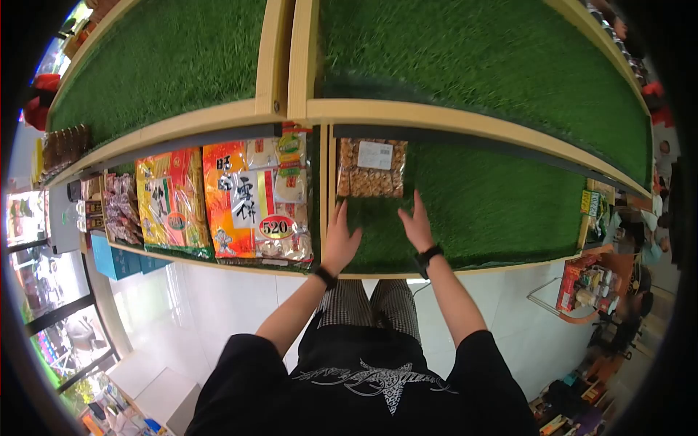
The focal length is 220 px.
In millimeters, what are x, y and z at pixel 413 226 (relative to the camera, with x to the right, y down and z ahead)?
(148, 28, 480)

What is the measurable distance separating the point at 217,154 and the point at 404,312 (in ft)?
2.521

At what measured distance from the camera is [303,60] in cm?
15.1

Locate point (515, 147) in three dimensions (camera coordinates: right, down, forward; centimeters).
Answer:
(55.9, -21.7, 55.9)

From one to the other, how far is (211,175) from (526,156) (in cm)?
100.3

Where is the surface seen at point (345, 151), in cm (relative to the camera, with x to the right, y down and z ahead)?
(-0.2, -14.8, 52.5)

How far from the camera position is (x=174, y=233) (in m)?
0.598

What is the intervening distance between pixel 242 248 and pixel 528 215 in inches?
37.84

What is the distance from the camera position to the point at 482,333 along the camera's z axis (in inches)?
11.12

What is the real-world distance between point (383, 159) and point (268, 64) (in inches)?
15.83

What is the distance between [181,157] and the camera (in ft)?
1.798

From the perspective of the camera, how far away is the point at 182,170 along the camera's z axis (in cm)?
55.2

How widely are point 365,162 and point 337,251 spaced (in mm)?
227

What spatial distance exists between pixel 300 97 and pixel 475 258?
2.321ft

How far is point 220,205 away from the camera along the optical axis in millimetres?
553

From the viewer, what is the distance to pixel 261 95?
0.158m

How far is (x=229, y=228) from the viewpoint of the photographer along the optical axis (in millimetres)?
563

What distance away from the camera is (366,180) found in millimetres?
545
